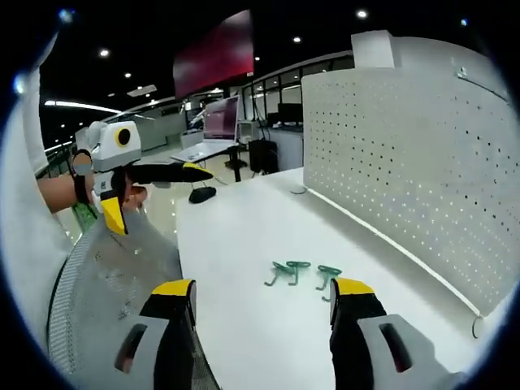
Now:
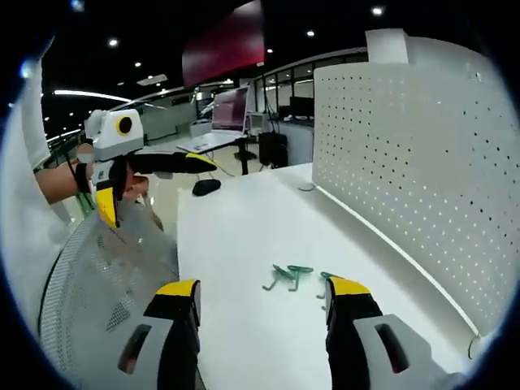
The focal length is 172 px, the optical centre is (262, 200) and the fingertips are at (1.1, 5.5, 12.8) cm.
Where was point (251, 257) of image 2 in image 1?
[250, 257]
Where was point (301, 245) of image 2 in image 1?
[297, 243]
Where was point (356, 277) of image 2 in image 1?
[352, 269]
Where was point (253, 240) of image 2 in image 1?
[250, 241]
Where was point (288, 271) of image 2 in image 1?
[287, 266]
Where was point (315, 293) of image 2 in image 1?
[314, 286]
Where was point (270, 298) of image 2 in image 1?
[271, 293]
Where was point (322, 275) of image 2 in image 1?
[320, 268]
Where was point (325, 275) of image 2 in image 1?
[322, 268]
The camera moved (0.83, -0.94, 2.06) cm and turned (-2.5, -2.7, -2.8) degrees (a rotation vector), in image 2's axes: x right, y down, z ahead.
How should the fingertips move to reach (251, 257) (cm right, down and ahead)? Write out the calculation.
Same point in image 1: (250, 257)
Lens distortion: small
Corrected for the turn = (250, 257) rotated by (2.5, 2.7, 2.8) degrees = (256, 248)
Shift in y = 248 − 257 = -9 px, too small to triangulate
Estimated depth ≈ 31.0 cm
Right of the camera ≈ -2.1 cm
Down from the camera ≈ 10.5 cm
Offset = (right, down, depth) − fingertips = (-2.1, 10.5, 31.0) − (1.1, 5.5, 12.8) = (-3.2, 5.0, 18.2) cm
Would the fingertips close on that exact spot? no
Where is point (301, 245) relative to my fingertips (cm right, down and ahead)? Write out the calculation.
Same point in image 1: (297, 243)
Lens distortion: small
Corrected for the turn = (297, 243) rotated by (2.5, 2.7, 2.8) degrees = (303, 237)
Shift in y = 237 − 245 = -8 px, too small to triangulate
Estimated depth ≈ 32.8 cm
Right of the camera ≈ 7.8 cm
Down from the camera ≈ 8.9 cm
Offset = (right, down, depth) − fingertips = (7.8, 8.9, 32.8) − (1.1, 5.5, 12.8) = (6.7, 3.4, 20.0) cm
Would the fingertips close on that exact spot? no
